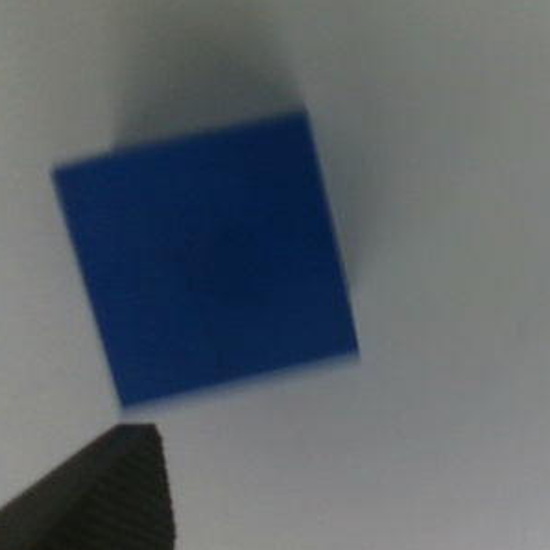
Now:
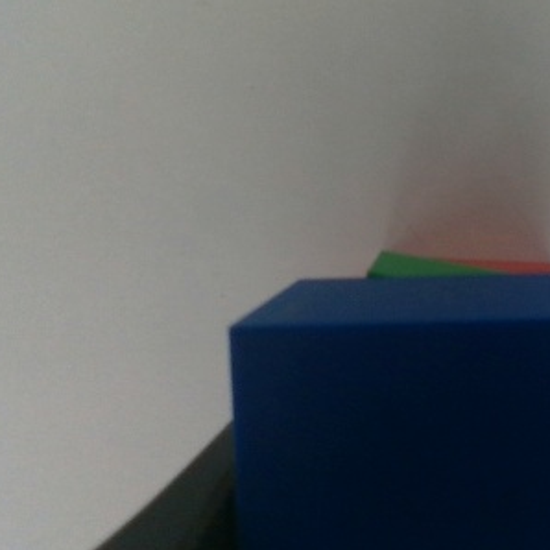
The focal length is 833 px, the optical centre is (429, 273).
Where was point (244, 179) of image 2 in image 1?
out of view
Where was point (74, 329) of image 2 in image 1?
out of view
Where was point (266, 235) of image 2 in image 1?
out of view
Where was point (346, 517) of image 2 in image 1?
moved
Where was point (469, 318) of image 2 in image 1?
moved
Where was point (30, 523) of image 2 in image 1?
out of view
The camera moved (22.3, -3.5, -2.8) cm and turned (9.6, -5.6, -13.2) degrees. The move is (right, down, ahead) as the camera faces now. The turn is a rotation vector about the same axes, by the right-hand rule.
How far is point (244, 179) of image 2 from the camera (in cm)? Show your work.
Same point in image 1: out of view, so can't triangulate
Depth ≈ 23.9 cm
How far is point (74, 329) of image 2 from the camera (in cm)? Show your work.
Same point in image 1: out of view, so can't triangulate
Depth ≈ 24.4 cm
